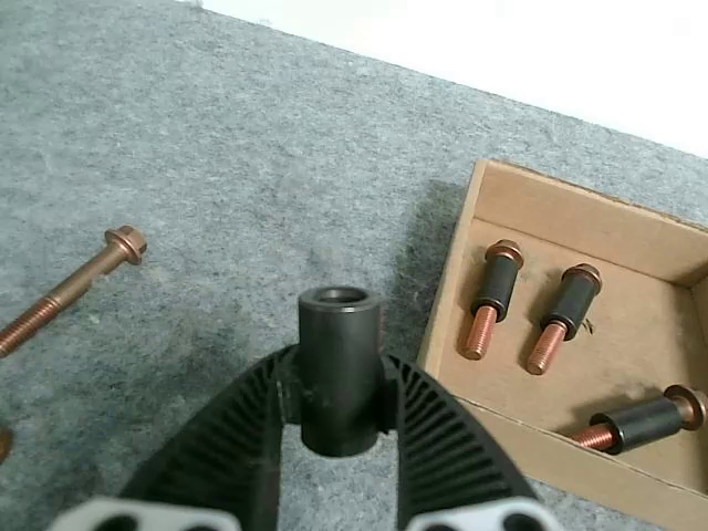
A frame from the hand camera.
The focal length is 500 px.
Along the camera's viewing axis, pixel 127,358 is 0.202 metres out.
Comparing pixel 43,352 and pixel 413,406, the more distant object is pixel 43,352.
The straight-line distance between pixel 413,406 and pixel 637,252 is 0.235 metres.
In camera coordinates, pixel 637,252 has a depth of 0.285 metres.
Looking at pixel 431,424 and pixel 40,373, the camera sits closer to pixel 431,424.
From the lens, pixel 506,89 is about 0.415 metres away.
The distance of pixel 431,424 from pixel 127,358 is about 0.152 metres.
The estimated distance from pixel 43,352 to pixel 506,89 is 0.373 metres.
